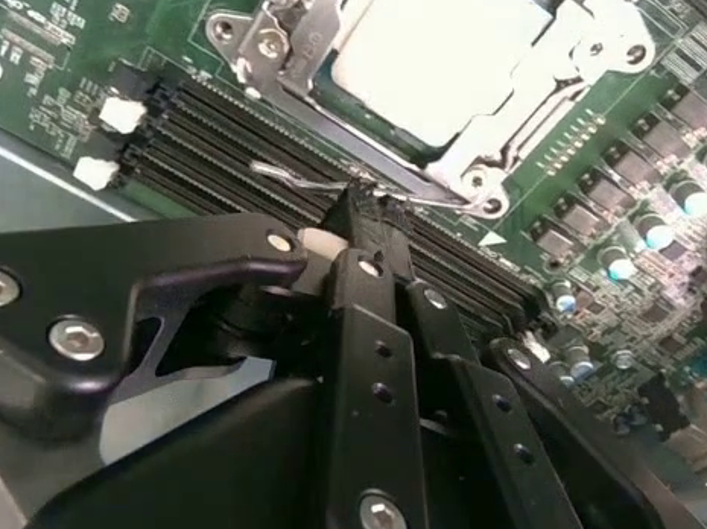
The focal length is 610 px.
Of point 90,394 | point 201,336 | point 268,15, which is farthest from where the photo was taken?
point 268,15

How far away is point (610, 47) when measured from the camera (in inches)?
6.13

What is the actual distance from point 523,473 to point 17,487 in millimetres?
61

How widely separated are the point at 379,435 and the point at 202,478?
22mm

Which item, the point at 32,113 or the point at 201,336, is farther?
the point at 32,113

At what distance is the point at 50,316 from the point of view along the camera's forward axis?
6.9 centimetres

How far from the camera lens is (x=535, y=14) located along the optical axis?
150 mm

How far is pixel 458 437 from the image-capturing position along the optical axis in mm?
91

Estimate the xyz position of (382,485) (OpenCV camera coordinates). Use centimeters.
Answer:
(0.3, 2.5, 6.7)

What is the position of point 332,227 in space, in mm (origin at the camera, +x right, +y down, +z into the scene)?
(-5, -9, 151)

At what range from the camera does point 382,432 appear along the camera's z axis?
0.248 ft

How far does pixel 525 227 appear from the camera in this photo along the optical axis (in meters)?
0.19

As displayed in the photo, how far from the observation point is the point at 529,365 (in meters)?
0.12

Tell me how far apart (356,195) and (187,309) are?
6.8 cm

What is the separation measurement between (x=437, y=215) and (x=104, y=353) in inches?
5.37

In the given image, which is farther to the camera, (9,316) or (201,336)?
(201,336)

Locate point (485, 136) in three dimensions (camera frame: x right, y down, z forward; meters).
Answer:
(0.036, -0.035, 0.168)

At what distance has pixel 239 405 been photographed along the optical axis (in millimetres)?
79

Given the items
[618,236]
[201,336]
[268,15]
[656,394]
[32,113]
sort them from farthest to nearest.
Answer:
[656,394]
[618,236]
[32,113]
[268,15]
[201,336]

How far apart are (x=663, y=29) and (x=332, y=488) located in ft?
0.49

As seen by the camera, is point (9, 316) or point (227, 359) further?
point (227, 359)

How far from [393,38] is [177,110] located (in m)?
0.06

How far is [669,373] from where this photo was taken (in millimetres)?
229
